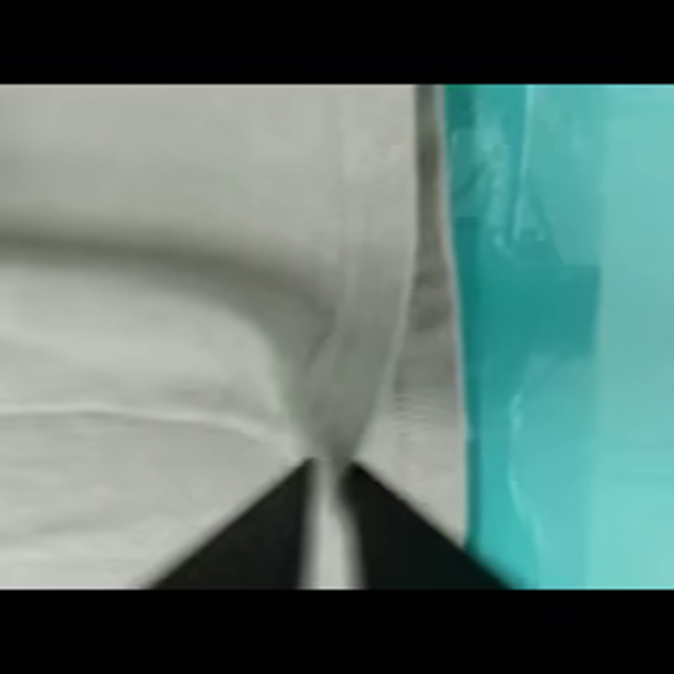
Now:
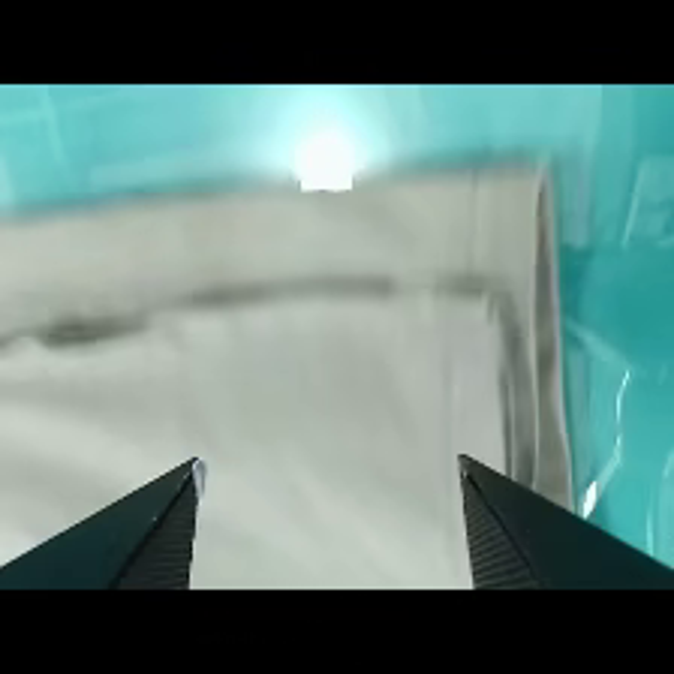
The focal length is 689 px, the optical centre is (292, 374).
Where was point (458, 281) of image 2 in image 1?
moved
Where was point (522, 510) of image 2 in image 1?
on the gripper
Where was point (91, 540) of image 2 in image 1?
on the gripper
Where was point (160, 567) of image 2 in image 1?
on the gripper
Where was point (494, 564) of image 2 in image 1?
on the gripper
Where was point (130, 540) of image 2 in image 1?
on the gripper
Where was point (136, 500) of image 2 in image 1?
on the gripper
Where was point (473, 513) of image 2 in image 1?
on the gripper
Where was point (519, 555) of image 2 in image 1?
on the gripper
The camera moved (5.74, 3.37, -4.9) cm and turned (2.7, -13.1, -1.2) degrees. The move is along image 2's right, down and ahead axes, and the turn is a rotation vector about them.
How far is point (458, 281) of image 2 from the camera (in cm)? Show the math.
Match in image 1: it moved, so can't triangulate
Estimated depth ≈ 25.0 cm
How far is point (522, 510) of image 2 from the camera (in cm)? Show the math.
Match in image 1: it moves with the camera, so can't triangulate
Estimated depth ≈ 13.2 cm
